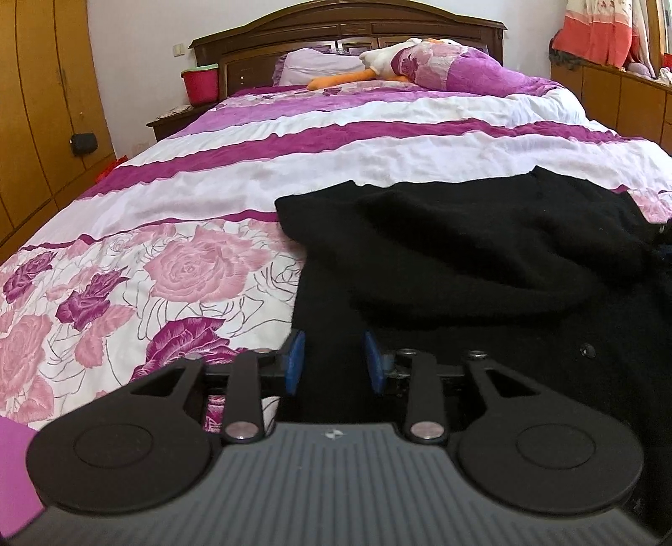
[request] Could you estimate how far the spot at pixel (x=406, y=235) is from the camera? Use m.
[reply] 0.227
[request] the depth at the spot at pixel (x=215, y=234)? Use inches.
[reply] 11.8
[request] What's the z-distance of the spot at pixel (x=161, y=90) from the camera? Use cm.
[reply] 176.5
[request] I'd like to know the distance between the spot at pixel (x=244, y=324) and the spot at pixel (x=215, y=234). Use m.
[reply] 0.137
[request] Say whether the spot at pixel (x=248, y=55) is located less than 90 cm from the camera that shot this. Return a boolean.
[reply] False
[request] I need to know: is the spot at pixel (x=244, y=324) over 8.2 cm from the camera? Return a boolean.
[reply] True
